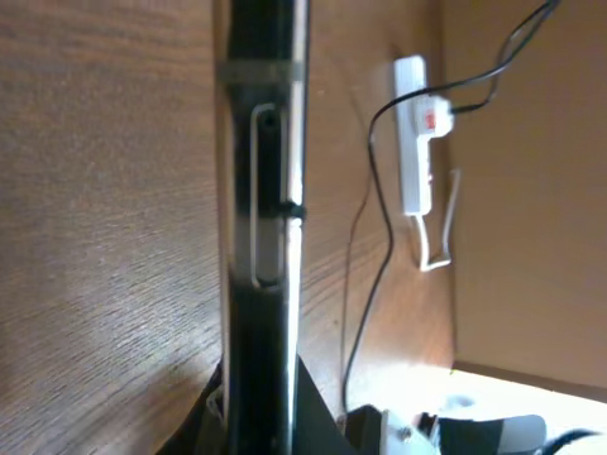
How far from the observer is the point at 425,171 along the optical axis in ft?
1.845

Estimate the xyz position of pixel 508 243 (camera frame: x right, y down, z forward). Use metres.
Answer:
(0.401, 0.031, 0.839)

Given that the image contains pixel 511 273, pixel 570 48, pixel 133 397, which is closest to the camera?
pixel 133 397

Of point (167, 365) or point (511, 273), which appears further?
point (511, 273)

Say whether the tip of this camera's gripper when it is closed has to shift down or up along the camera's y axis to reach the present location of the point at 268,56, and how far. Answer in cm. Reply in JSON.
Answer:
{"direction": "up", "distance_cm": 5.7}

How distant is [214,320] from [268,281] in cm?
17.3

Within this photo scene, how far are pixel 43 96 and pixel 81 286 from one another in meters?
0.071

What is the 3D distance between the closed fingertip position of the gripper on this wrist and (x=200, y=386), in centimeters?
13.4

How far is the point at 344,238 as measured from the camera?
383 millimetres

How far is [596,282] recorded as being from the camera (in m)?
0.783

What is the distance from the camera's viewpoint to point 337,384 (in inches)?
14.39

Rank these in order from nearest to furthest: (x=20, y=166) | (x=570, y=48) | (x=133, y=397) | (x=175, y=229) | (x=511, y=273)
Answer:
1. (x=20, y=166)
2. (x=133, y=397)
3. (x=175, y=229)
4. (x=570, y=48)
5. (x=511, y=273)

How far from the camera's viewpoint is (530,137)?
2.559 feet

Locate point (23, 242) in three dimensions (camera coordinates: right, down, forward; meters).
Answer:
(-0.096, 0.005, 0.133)

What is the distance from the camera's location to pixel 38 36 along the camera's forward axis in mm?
138

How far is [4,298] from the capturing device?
127 millimetres

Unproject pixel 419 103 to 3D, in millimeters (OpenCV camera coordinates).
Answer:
(143, -155, 524)

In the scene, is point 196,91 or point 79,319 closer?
point 79,319

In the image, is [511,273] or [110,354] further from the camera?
[511,273]

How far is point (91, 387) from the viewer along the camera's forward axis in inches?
6.10

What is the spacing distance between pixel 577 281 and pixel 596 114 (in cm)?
29.9

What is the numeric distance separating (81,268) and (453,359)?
905 mm

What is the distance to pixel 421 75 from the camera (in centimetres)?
55.2

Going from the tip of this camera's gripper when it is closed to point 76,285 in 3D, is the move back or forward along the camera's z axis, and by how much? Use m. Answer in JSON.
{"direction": "forward", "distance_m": 0.055}

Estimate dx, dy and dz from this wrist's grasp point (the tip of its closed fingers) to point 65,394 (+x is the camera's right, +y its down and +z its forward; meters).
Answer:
(-0.080, 0.029, 0.051)

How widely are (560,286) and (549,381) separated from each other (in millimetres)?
204

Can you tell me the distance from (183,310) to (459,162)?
0.768m
